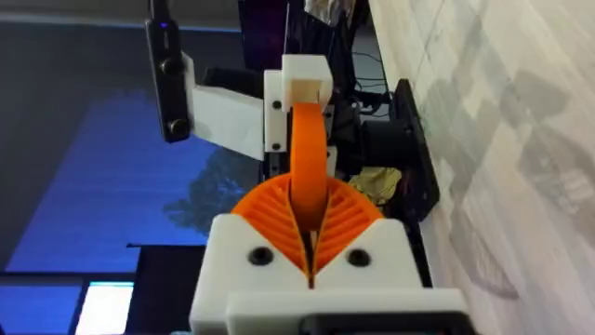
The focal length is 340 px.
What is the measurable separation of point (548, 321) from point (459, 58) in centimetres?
24.8

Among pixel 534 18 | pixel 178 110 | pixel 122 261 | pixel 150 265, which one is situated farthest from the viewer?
pixel 122 261

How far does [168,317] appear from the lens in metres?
1.814

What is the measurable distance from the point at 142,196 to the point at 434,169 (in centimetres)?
270.0

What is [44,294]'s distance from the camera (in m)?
2.452

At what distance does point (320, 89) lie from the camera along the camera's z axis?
0.223m

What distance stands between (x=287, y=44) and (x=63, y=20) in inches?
134.32

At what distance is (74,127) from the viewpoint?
2.892 m

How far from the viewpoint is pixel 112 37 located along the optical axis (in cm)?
335.2

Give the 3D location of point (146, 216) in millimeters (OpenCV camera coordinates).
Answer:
(-1200, 419, 2631)

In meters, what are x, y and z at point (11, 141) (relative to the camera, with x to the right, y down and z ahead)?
(-2.391, -0.168, 2.801)

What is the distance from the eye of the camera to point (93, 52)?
3255mm

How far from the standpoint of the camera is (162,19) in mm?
308

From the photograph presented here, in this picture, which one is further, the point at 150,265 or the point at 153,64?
the point at 150,265

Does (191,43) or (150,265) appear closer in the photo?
(150,265)

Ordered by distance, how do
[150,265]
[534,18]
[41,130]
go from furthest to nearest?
[41,130] → [150,265] → [534,18]

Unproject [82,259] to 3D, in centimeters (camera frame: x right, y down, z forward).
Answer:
(-160.3, 70.9, 248.4)

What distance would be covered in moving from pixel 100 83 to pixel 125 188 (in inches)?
43.48

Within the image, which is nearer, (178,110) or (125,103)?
(178,110)

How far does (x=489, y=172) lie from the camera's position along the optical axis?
0.294m

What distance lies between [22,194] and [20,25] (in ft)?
5.944

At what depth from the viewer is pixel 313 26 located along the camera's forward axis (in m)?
0.972

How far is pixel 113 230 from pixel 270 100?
2.742 m
